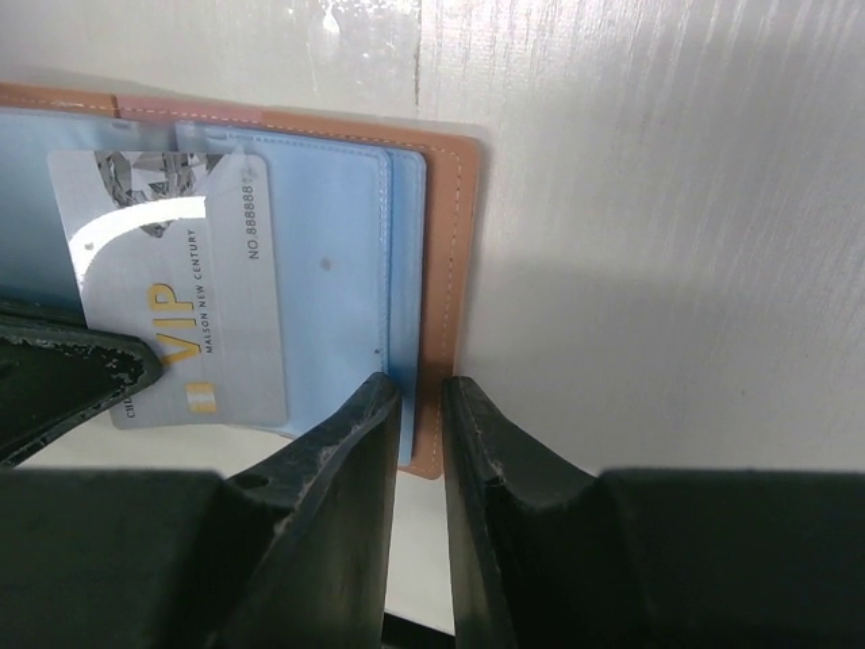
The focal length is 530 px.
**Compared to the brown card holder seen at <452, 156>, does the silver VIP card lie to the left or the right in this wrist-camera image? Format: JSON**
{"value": "left"}

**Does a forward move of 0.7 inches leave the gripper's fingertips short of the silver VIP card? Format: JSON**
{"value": true}

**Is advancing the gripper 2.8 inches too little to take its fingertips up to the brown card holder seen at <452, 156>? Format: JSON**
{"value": false}

